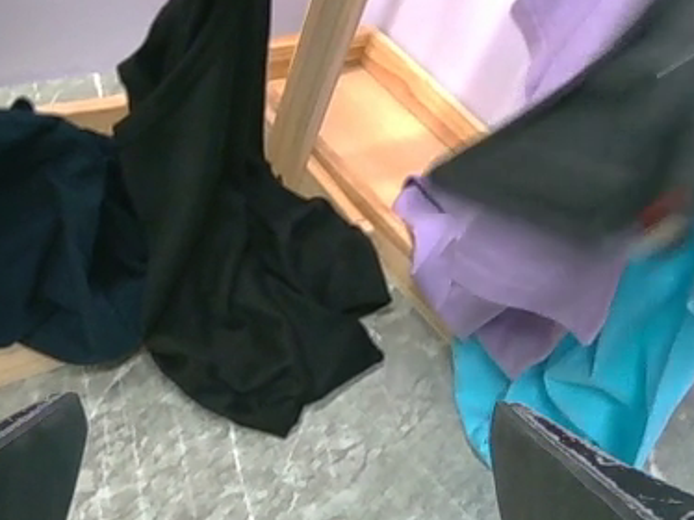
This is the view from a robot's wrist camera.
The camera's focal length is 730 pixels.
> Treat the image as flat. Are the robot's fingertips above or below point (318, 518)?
above
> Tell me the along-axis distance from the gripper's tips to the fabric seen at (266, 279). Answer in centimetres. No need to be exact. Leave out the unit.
32
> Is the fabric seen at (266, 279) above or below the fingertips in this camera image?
above
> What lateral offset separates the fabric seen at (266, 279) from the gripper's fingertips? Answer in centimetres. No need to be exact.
4 left
